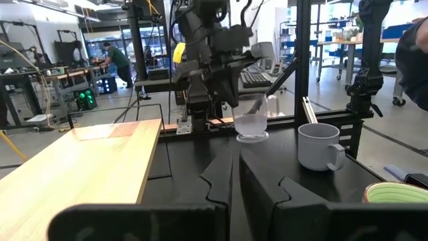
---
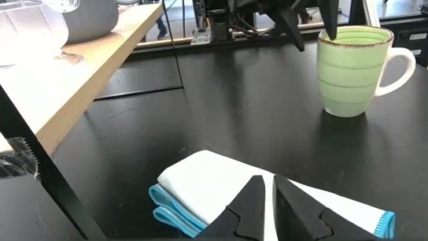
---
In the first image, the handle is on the right.
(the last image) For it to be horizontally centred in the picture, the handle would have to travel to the left.
